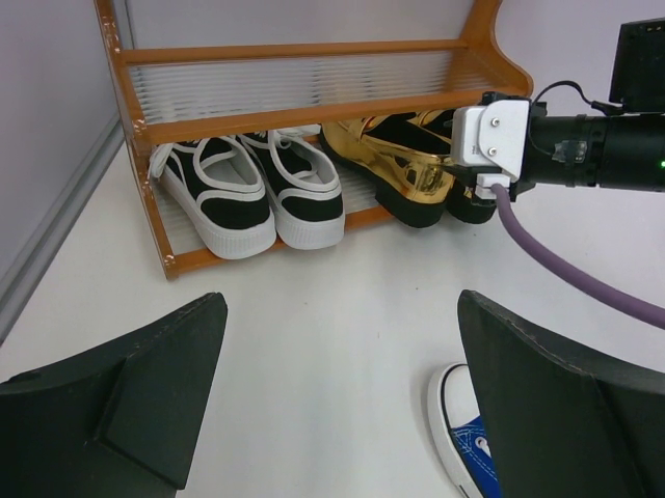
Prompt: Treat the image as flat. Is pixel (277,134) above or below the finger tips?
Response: Above.

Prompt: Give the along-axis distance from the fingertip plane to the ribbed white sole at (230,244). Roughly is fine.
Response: 19 centimeters.

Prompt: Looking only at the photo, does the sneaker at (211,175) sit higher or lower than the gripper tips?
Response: Higher.

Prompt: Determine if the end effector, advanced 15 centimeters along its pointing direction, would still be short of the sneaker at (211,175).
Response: Yes.

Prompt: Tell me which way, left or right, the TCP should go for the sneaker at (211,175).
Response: Left.

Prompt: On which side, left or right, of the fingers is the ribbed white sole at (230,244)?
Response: Left.

